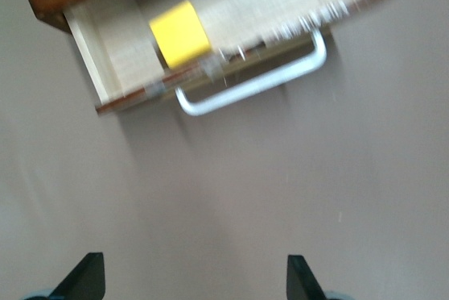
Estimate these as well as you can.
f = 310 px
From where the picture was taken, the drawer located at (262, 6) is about 35.3 centimeters away.
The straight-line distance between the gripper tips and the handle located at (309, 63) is 21.5 centimeters.
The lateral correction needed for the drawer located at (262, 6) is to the right.
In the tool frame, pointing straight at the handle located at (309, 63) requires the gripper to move up.
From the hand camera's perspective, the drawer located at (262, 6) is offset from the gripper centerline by 19.9 centimeters up.
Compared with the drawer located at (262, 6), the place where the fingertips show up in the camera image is lower.
